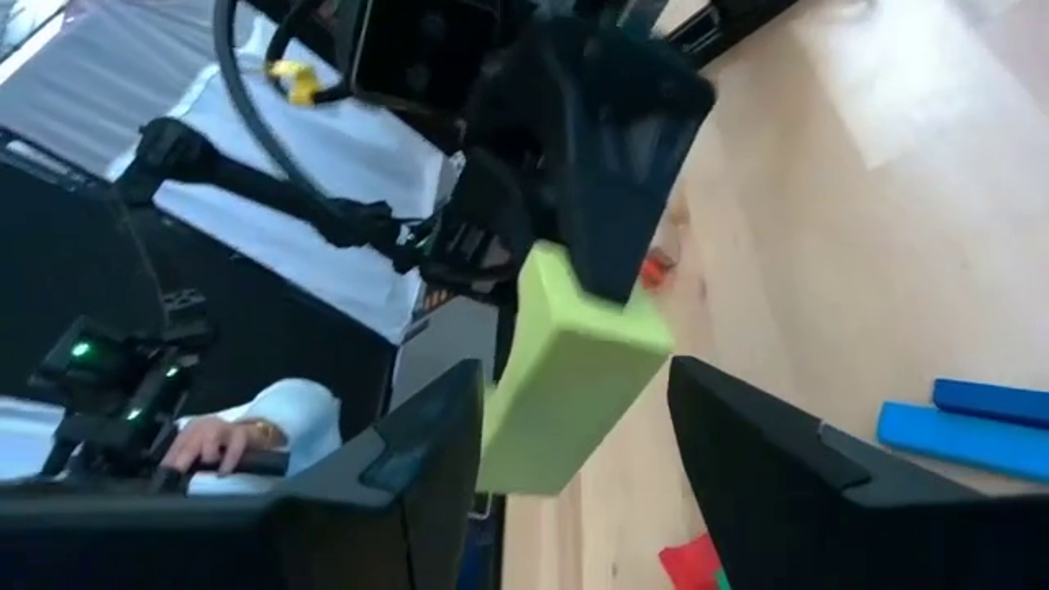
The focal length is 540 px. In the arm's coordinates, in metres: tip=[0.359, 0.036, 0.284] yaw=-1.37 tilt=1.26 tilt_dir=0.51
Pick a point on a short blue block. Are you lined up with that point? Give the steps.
Short blue block: at (980, 443)
Where the gripper would land if it went straight down: (573, 382)
Error right in the picture: about 0.053 m
Error up in the picture: about 0.069 m, ignoring height (the point only appears below the landing spot because of the viewpoint)
Picture right, in the arm's axes = (cos(yaw), sin(yaw)) = (cos(-1.37), sin(-1.37)) = (0.199, -0.980)
Picture up, in the arm's axes = (-sin(yaw), cos(yaw)) = (0.980, 0.199)
Move = error right * picture right + error up * picture up = 0.053 * (0.199, -0.980) + 0.069 * (0.980, 0.199) = (0.078, -0.038) m
Goal = tip + move = (0.359, 0.036) + (0.078, -0.038) = (0.437, -0.002) m
Distance to move = sqrt(0.078^2 + (-0.038)^2) = 0.087 m
Lined up (within 0.02 m)? 0.087 >= 0.02, so no
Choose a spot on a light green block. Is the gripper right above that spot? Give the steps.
Light green block: at (592, 349)
Where the gripper would land if it went straight down: (573, 382)
Error right in the picture: about 0.005 m
Error up in the picture: about 0.005 m
Picture right, in the arm's axes = (cos(yaw), sin(yaw)) = (cos(-1.37), sin(-1.37)) = (0.199, -0.980)
Picture up, in the arm's axes = (-sin(yaw), cos(yaw)) = (0.980, 0.199)
Move = error right * picture right + error up * picture up = 0.005 * (0.199, -0.980) + 0.005 * (0.980, 0.199) = (0.006, -0.004) m
Goal = tip + move = (0.359, 0.036) + (0.006, -0.004) = (0.365, 0.032) m
Distance to move = sqrt(0.006^2 + (-0.004)^2) = 0.007 m
Lined up (within 0.02 m)? 0.007 < 0.02, so yes
